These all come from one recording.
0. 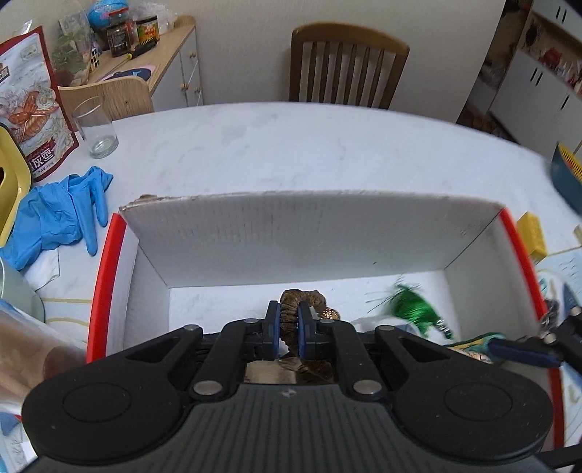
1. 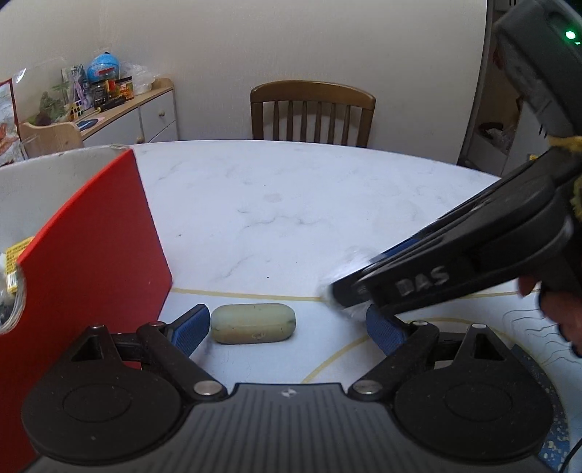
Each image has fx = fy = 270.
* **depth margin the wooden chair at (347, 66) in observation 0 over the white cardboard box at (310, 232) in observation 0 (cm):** 69.4
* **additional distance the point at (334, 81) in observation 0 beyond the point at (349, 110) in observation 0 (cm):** 51.5
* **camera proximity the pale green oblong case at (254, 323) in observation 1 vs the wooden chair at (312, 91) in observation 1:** pale green oblong case
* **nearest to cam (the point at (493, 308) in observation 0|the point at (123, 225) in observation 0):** point at (123, 225) in observation 0
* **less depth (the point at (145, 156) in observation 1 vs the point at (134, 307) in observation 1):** point at (134, 307) in observation 1
